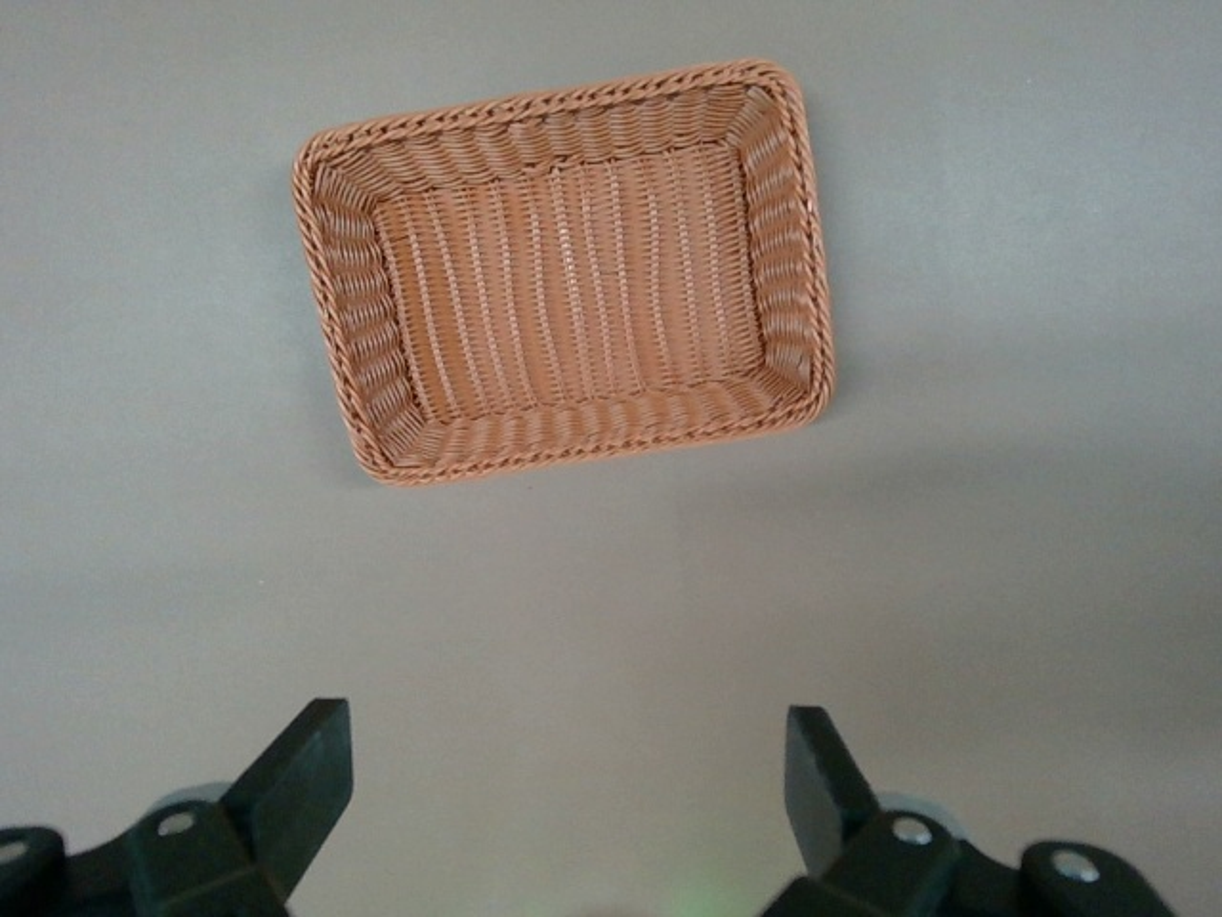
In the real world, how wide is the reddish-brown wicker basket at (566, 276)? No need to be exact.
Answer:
about 24 cm
